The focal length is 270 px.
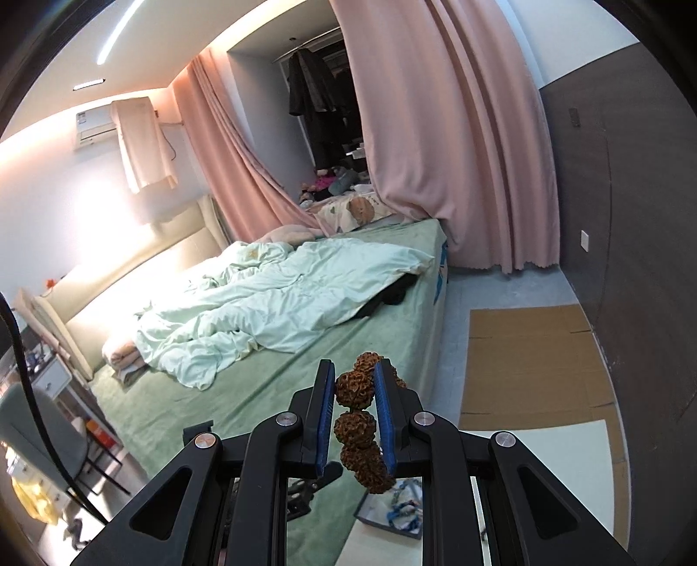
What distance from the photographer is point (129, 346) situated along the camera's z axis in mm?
959

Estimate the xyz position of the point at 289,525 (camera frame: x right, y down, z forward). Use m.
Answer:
(-0.113, 0.405, 0.345)

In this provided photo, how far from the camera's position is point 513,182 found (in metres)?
1.214

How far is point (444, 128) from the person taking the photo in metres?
1.223

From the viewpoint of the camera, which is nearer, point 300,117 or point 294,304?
point 294,304

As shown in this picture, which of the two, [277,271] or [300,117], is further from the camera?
[300,117]

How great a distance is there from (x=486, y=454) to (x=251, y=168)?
2.162m

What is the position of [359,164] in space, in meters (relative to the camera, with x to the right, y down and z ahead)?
(0.071, -1.387, 2.516)

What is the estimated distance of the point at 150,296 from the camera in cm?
120.1

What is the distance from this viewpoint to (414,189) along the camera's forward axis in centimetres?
144.9

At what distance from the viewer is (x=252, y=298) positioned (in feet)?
3.614

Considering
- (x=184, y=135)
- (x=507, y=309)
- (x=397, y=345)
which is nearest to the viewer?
(x=397, y=345)

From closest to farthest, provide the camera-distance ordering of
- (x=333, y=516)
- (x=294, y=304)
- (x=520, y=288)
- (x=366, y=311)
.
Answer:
(x=333, y=516)
(x=366, y=311)
(x=294, y=304)
(x=520, y=288)

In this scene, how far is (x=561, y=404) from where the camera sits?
73.0cm

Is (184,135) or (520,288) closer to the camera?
(520,288)

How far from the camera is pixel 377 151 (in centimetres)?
139.7

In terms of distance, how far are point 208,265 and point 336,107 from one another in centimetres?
160.2

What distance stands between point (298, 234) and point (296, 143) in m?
1.230

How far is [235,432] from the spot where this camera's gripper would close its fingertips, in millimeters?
612

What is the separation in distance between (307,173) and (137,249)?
1.713 m

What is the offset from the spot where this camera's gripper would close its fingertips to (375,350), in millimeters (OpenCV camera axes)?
(62, 101, 592)

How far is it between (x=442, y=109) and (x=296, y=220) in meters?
1.298

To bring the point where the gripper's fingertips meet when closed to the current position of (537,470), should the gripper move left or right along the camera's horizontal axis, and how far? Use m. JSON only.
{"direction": "right", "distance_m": 0.051}

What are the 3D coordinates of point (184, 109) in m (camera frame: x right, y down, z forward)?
(-1.575, -1.788, 1.659)

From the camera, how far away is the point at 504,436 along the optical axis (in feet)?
0.221

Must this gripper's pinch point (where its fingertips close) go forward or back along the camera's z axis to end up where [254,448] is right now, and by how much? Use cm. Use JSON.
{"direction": "back", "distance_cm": 6.5}

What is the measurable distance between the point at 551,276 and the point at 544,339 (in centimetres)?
62.8
